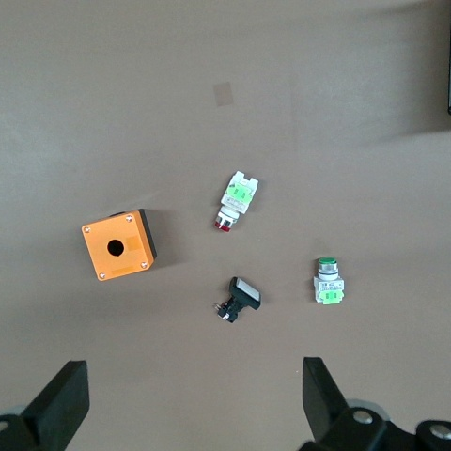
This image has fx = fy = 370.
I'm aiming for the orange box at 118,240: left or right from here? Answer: left
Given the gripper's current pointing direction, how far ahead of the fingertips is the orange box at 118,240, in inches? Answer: 12.2
